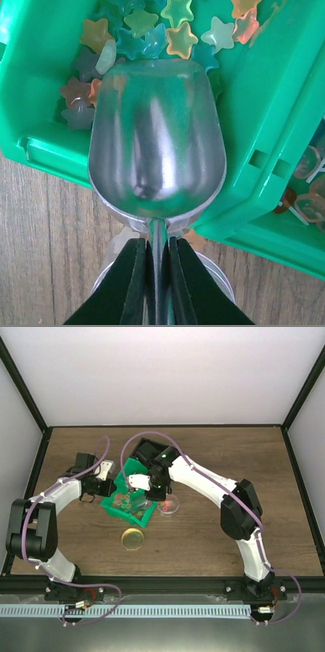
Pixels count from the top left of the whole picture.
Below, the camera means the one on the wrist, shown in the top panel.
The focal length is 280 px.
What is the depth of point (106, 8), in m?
0.170
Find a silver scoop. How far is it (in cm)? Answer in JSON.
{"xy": [154, 143], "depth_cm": 11.1}
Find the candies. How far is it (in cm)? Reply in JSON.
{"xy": [180, 40], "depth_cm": 17.4}
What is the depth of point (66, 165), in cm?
15.0
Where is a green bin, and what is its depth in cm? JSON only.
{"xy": [9, 74], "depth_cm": 11.1}
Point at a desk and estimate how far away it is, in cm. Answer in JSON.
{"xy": [4, 253], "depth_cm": 20.2}
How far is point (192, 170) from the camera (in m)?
0.109
